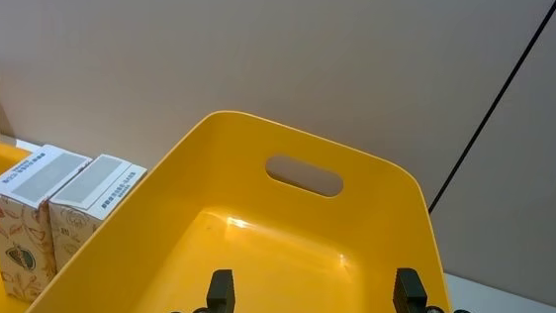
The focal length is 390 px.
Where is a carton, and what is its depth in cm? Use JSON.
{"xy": [16, 198], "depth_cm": 22.5}
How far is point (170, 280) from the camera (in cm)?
33.5
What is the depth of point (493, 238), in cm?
41.9
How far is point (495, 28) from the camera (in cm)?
30.9
